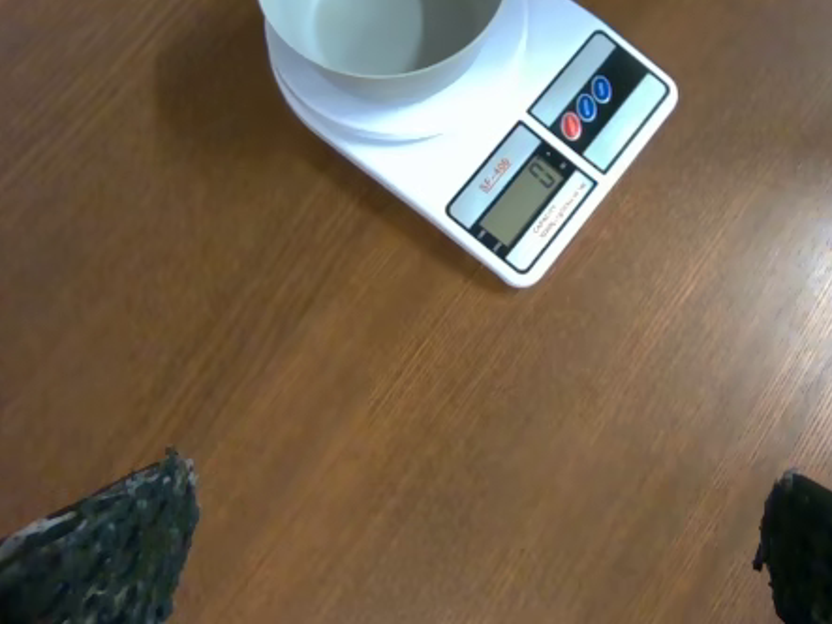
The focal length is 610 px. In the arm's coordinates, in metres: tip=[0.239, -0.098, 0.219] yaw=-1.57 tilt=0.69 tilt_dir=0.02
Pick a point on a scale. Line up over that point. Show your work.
Scale: pixel (502, 155)
Where the gripper would land: (492, 451)
Gap right in the image ≈ 0.004 m
Gap up in the image ≈ 0.157 m
Image right, in the arm's axes = (cos(yaw), sin(yaw)) = (cos(-1.57), sin(-1.57)) = (0.001, -1.000)
Image up, in the arm's axes = (-sin(yaw), cos(yaw)) = (1.000, 0.001)
Move = gap right × image right + gap up × image up = 0.004 × (0.001, -1.000) + 0.157 × (1.000, 0.001) = (0.157, -0.004) m
New position = tip + move = (0.239, -0.098) + (0.157, -0.004) = (0.396, -0.102) m
Distance to move = √(0.157² + (-0.004)²) = 0.157 m
Lined up to begin with (within 0.02 m)? 0.157 ≥ 0.02, so no
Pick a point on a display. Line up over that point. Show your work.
Display: pixel (536, 185)
Where the gripper would land: (492, 451)
Gap right in the image ≈ 0.022 m
Gap up in the image ≈ 0.141 m
Image right, in the arm's axes = (cos(yaw), sin(yaw)) = (cos(-1.57), sin(-1.57)) = (0.001, -1.000)
Image up, in the arm's axes = (-sin(yaw), cos(yaw)) = (1.000, 0.001)
Move = gap right × image right + gap up × image up = 0.022 × (0.001, -1.000) + 0.141 × (1.000, 0.001) = (0.141, -0.022) m
New position = tip + move = (0.239, -0.098) + (0.141, -0.022) = (0.380, -0.120) m
Distance to move = √(0.141² + (-0.022)²) = 0.143 m
Lined up to begin with (within 0.02 m)? 0.143 ≥ 0.02, so no
